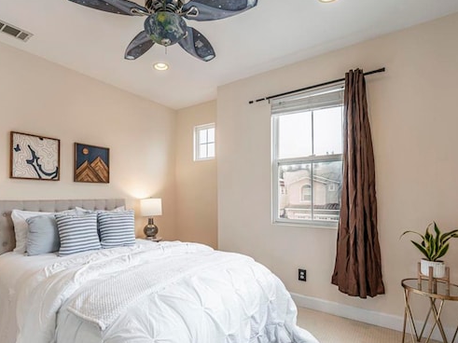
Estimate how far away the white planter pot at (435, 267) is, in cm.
199.8
